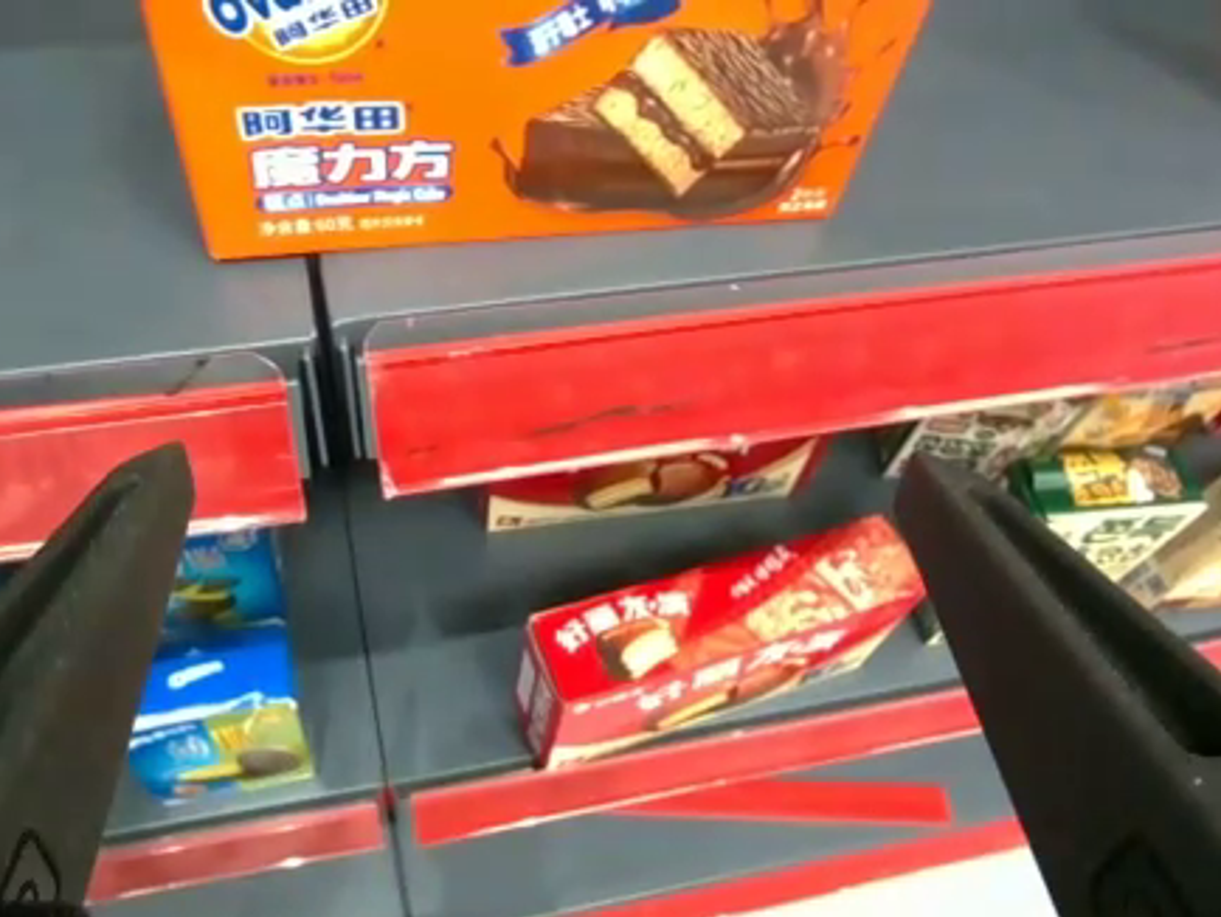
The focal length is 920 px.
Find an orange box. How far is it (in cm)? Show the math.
Pixel: (392, 122)
Edge pixels: (175, 129), (867, 129)
Apparent span = 867 - 175 = 692 px
Actual span ≈ 18.3 cm
Distance = focal length * actual span / apparent span = 920 * 18.3 / 692 = 24.3 cm
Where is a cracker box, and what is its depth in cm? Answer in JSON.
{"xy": [687, 645], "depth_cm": 53.5}
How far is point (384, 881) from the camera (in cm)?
83.8
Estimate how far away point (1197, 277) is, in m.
0.28
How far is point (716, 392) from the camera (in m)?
0.27
